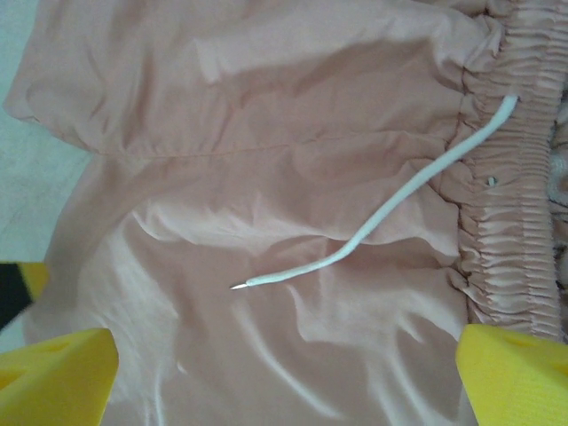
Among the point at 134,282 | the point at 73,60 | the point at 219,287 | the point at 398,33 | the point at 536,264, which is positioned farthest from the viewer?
the point at 73,60

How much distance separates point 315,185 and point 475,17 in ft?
0.414

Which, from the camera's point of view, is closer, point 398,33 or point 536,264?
point 536,264

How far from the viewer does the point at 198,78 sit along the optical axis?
0.283 meters

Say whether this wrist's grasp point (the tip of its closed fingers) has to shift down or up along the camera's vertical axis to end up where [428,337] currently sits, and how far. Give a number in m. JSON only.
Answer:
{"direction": "down", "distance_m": 0.034}

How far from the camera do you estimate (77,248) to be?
366 millimetres

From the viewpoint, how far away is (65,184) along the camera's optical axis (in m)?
0.381

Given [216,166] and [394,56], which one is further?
[216,166]

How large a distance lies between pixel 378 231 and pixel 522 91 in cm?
10.0

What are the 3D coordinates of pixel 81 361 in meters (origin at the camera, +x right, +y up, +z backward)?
(-0.046, -0.034, -0.079)

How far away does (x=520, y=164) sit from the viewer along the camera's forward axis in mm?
172

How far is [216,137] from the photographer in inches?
10.71

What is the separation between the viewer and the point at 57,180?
0.390 m

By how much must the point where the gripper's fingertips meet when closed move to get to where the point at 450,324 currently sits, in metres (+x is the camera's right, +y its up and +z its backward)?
(0.090, -0.024, -0.094)

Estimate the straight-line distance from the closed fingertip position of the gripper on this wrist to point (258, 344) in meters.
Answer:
0.167

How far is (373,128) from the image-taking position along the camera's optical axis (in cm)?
21.0

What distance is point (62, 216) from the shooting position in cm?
38.2

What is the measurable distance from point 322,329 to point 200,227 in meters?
0.124

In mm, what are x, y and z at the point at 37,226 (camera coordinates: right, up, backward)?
(-287, -15, -409)

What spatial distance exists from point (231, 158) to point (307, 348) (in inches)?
5.75

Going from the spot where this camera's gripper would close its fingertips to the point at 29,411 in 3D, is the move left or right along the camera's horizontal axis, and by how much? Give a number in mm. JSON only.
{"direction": "left", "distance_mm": 48}

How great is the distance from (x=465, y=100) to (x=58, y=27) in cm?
43.7

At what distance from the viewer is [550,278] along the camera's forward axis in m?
0.166

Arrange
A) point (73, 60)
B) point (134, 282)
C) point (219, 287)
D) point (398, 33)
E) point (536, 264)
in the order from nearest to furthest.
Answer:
1. point (536, 264)
2. point (398, 33)
3. point (219, 287)
4. point (134, 282)
5. point (73, 60)

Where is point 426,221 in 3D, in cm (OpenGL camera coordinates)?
(8.1, -0.4, -19.2)

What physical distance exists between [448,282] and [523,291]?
34 mm

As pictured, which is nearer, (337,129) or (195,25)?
(337,129)
